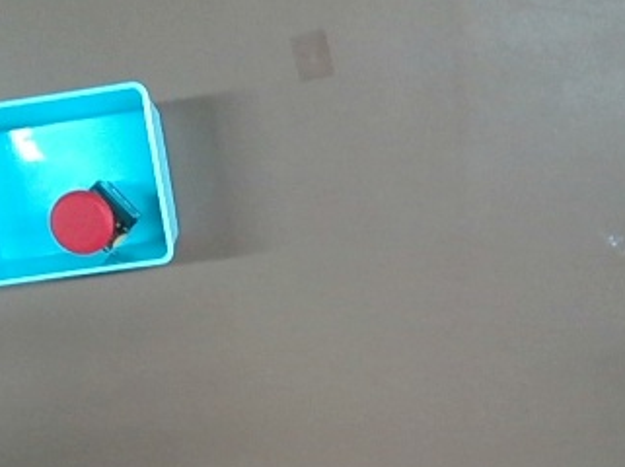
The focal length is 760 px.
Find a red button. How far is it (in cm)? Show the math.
Position in the image: (84, 220)
Opposite edges: (51, 222), (113, 222)
Size in pixels = 113 − 51 = 62 px
True size ≈ 3.7 cm
Depth = focal length × true size / size in pixels = 760 × 3.7 / 62 = 45.4 cm
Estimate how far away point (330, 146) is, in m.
0.514
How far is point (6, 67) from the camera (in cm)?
50.5
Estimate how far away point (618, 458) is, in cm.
56.3
